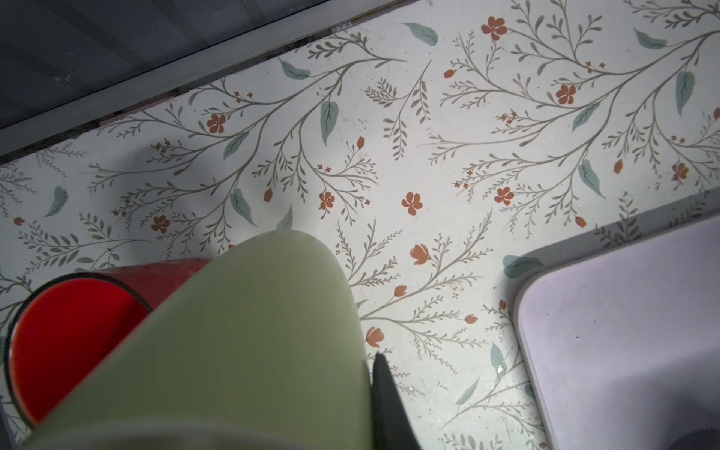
From the camera, how far is the spot at (194,166) in mm? A rough figure will do.
213 millimetres
Estimate how far from the lens the spot at (414,236) is. [mm] A rough figure will do.
209 millimetres
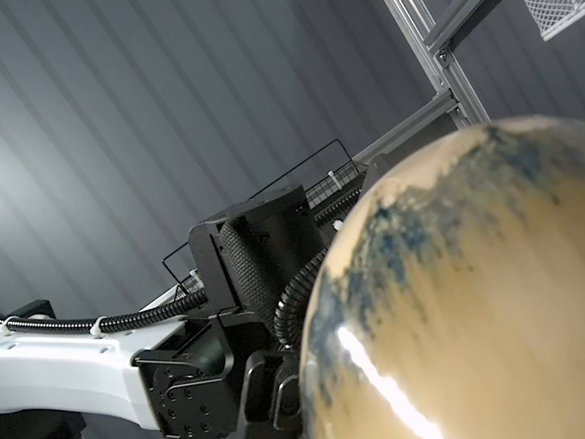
From the camera, how far is the spot at (404,409) in mm? A rough figure will do.
55 millimetres
Estimate how far from the lens the spot at (411,339) is. [mm] A rough figure will do.
58 millimetres
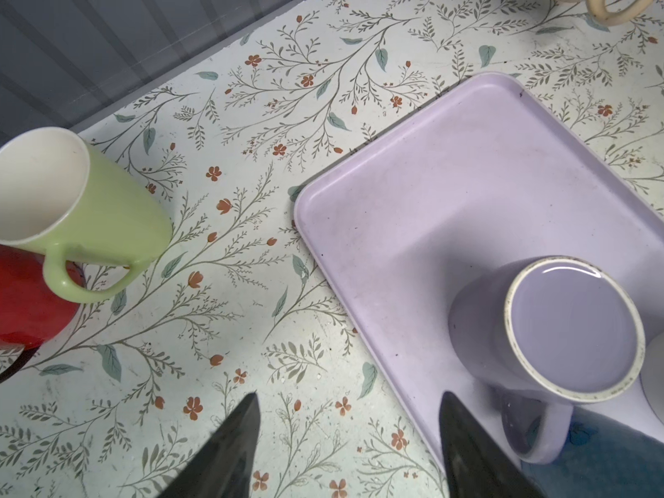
From the camera, how far is the spot at (172,147) in mm? A rough figure will do.
326 millimetres
Estimate how far from the lens the spot at (467,221) is. [mm] A rough figure will do.
257 millimetres
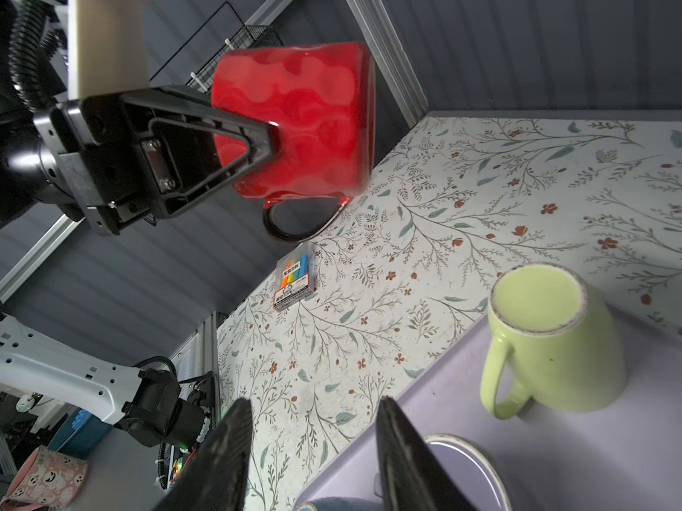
From the camera, how far is the spot at (357,438) in mm? A rough figure will do.
327 millimetres
Estimate how far from the lens the spot at (227,26) is. [mm] A rough figure will do.
527 millimetres
